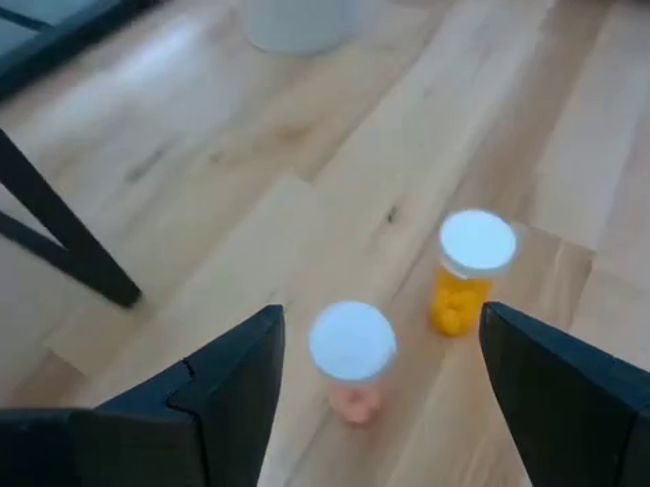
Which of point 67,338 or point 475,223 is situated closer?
point 475,223

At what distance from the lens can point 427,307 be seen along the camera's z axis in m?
0.206

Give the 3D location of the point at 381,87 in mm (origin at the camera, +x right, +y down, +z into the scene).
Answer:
(40, -111, 311)

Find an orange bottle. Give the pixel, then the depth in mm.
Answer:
(470, 268), 149 mm

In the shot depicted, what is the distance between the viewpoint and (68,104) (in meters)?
0.329

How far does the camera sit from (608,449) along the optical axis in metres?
0.060

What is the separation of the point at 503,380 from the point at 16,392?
0.694 feet

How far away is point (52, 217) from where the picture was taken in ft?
0.544

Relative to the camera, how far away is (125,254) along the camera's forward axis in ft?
0.795

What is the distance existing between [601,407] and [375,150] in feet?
0.745

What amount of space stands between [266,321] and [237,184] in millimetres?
185

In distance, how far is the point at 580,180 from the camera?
0.802ft

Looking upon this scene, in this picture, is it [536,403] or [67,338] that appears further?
[67,338]

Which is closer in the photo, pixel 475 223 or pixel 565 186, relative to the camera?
pixel 475 223

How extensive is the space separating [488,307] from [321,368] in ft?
0.179

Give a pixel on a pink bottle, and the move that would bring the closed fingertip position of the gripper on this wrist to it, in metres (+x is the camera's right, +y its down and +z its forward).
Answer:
(354,359), offset (-0.006, 0.015, 0.022)

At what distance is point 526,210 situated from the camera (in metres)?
0.235

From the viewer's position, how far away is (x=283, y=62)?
0.340m

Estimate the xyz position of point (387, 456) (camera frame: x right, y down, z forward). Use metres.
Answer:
(0.025, 0.084, 0.170)
